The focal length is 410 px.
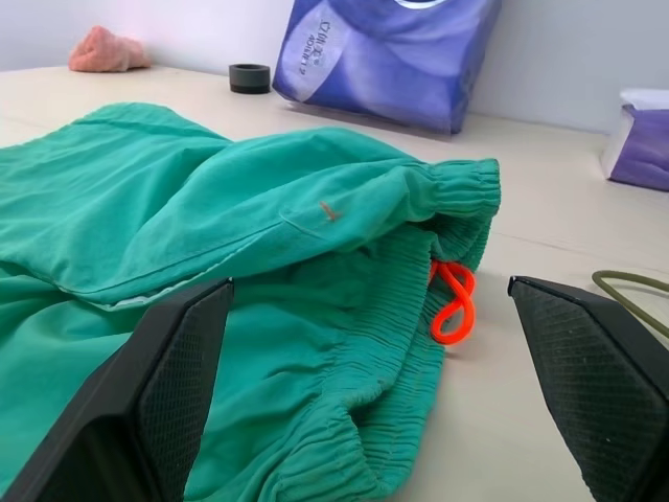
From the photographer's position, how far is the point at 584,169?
0.418m

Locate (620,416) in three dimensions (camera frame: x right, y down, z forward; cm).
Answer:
(4.5, 2.6, 6.5)

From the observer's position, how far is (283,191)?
180 millimetres

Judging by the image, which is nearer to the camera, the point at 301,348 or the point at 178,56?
the point at 301,348

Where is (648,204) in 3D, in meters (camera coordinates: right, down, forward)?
(0.272, -0.043, 0.354)

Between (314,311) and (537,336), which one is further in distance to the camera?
(314,311)

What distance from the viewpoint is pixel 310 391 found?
138mm

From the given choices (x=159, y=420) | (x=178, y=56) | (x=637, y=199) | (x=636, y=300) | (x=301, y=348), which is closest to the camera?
(x=159, y=420)

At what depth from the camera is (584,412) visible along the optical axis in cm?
7.4

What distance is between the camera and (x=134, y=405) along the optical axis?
0.058m

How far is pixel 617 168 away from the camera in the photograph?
38.7 cm

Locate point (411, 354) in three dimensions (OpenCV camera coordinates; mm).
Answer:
(32, 41, 169)

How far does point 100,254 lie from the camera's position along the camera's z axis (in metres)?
0.180

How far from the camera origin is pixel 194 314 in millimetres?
78

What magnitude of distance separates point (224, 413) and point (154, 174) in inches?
6.02

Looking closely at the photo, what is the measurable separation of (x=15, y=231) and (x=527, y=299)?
22.8 cm

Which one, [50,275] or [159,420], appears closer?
[159,420]

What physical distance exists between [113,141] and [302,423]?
0.267m

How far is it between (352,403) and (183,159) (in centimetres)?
17.3

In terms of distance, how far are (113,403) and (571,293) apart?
83mm

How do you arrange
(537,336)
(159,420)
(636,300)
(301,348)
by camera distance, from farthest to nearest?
(636,300) → (301,348) → (537,336) → (159,420)

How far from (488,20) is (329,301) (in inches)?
16.93

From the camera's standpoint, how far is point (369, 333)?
0.167m
